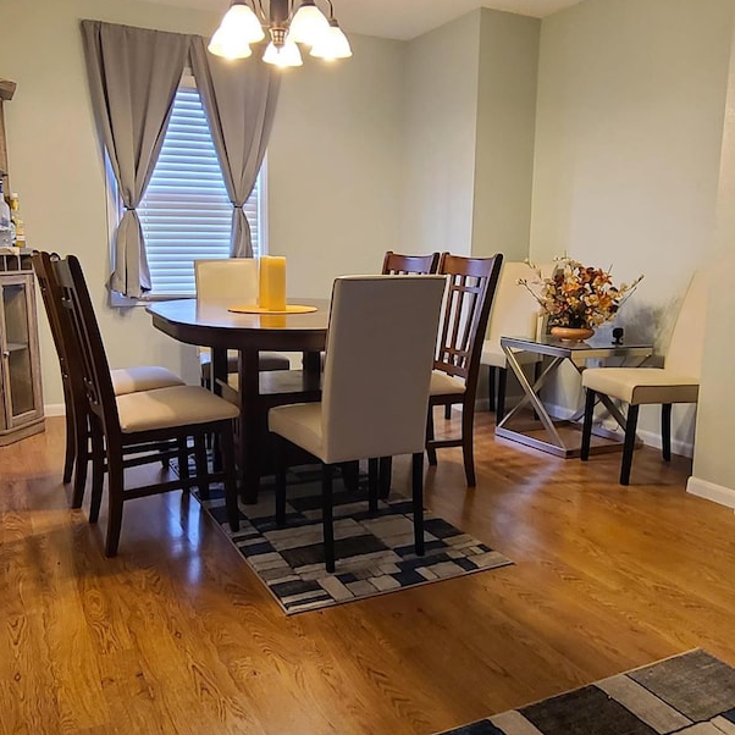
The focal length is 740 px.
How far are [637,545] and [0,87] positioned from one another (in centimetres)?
386

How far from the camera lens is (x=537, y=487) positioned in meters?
3.35

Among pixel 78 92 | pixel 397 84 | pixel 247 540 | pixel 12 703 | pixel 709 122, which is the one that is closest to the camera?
pixel 12 703

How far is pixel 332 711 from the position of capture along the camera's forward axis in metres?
1.73

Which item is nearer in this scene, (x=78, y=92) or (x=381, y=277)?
(x=381, y=277)

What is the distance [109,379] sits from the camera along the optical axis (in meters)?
2.48

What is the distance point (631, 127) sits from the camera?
13.7 feet

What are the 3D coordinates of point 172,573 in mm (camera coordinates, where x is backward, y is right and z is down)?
(-2417, -639, 675)

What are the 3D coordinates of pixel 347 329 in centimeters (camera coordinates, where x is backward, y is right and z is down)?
(-226, -6, -12)

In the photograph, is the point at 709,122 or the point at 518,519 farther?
the point at 709,122

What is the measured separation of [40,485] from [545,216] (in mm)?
3395

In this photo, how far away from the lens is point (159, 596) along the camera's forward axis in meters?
2.26

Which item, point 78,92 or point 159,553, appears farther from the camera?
point 78,92

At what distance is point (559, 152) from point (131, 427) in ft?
11.0

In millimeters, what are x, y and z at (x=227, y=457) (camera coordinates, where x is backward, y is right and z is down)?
(-2736, -518, 333)

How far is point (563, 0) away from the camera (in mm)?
4418

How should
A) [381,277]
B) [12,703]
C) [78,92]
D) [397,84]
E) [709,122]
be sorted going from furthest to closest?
[397,84], [78,92], [709,122], [381,277], [12,703]

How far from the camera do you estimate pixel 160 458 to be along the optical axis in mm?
2890

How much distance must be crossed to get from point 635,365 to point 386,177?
228 centimetres

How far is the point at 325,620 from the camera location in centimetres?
214

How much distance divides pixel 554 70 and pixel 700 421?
2560mm

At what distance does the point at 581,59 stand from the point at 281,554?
353cm

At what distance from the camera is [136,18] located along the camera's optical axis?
448 centimetres
